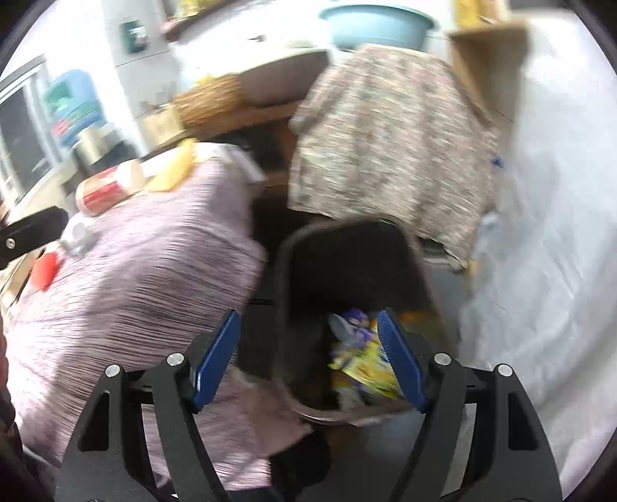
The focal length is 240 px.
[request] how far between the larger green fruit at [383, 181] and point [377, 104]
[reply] I can't spot any larger green fruit.
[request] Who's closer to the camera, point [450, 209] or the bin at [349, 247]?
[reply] The bin at [349, 247].
